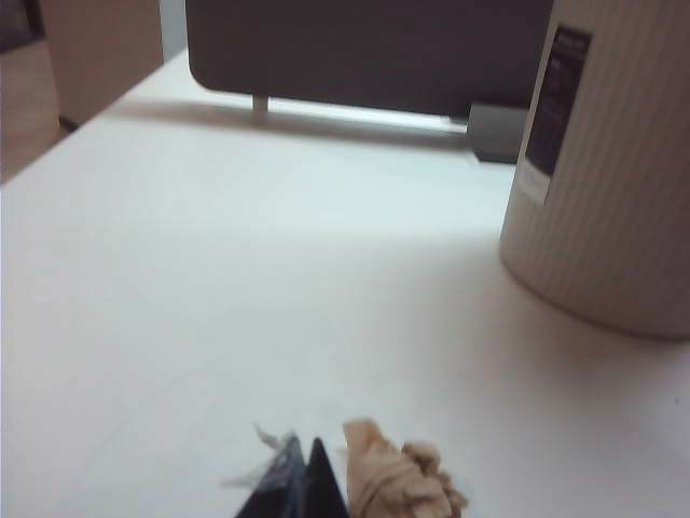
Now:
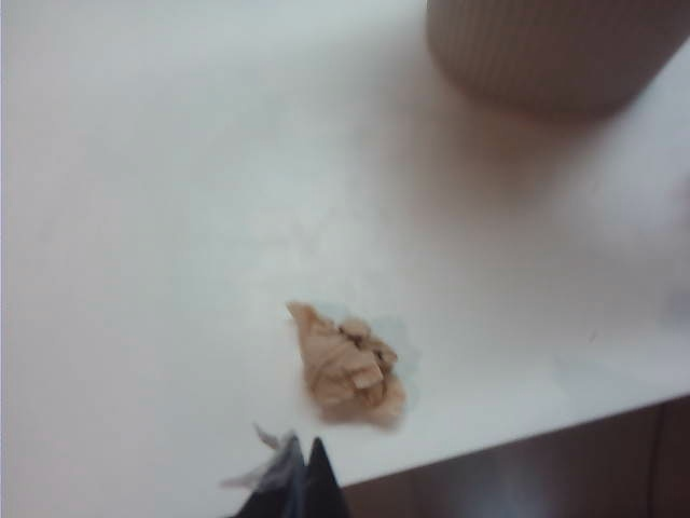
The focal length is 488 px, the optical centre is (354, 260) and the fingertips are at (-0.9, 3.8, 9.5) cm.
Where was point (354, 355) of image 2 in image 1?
[418, 480]
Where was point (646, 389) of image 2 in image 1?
out of view
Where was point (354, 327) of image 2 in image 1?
[422, 446]
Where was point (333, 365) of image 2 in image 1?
[394, 485]
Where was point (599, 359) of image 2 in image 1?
out of view
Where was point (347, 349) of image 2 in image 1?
[412, 470]
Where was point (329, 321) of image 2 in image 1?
[392, 441]
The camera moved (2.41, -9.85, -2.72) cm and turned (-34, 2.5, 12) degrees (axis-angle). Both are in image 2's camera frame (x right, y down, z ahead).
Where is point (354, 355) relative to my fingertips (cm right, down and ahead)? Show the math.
Same point in image 1: (418, 480)
Lens distortion: small
Without the rotation = (418, 480) rotated by (34, -2.5, -12) degrees = (404, 163)
Disparity in y = 163 - 355 = -192 px
Pixels from centre = 163 - 260 = -97 px
Depth = (focal length * move down - pixels from centre * move ahead) / disparity = (488 * (-9.85) - (-97) * (-2.72)) / (-192) = (-4806.8 - 263.84) / (-192) = -5070.64 / (-192) = 26.4 cm
Right of the camera = (x - centre x) * depth / focal length = (354 - 354) * 26.4 / 488 = 0.0 cm
Down from the camera = (y - centre y) * depth / focal length = (355 - 260) * 26.4 / 488 = 5.1 cm
From the fingertips = (right, down, depth) - fingertips = (0.0, 5.1, 26.4) - (-0.9, 3.8, 9.5) = (0.9, 1.3, 16.9) cm
Between the fingers? no
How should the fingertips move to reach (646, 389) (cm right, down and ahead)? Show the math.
Same point in image 1: out of view, so can't triangulate
Estimated depth: about 28.3 cm
Right of the camera: about 16.8 cm
Down from the camera: about 7.4 cm
From the fingertips = (right, down, depth) - fingertips = (16.8, 7.4, 28.3) - (-0.9, 3.8, 9.5) = (17.7, 3.6, 18.8) cm
Between the fingers? no
